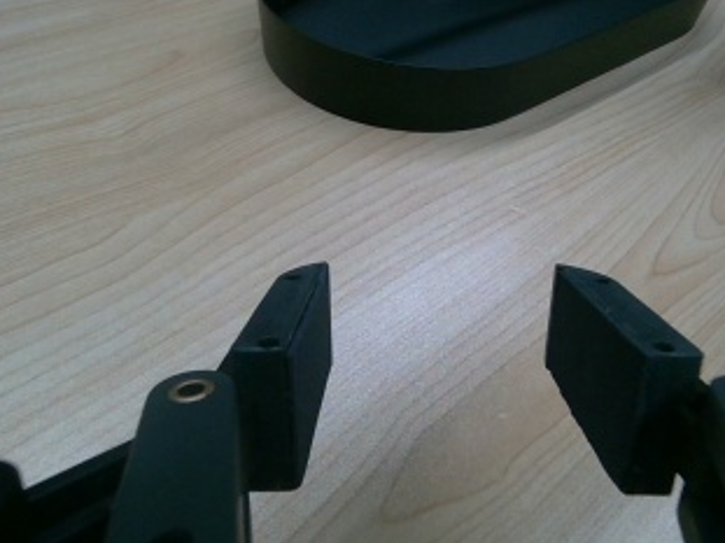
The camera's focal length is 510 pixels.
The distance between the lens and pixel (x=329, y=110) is 225 millimeters.
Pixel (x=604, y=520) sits 125 millimeters from the camera.
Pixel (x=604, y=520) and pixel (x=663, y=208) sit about 129 millimeters from each other.
